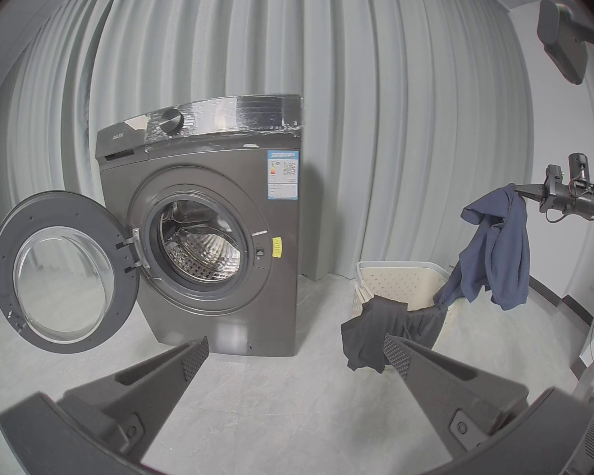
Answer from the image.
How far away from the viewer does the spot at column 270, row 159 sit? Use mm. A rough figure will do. The spot at column 270, row 159 sits about 391 mm away.
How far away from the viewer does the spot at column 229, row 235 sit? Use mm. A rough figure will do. The spot at column 229, row 235 sits about 741 mm away.
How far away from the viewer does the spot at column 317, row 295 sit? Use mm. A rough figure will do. The spot at column 317, row 295 sits about 1039 mm away.
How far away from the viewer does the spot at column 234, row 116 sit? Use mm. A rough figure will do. The spot at column 234, row 116 sits about 350 mm away.
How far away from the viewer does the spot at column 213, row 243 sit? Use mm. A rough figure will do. The spot at column 213, row 243 sits about 775 mm away.
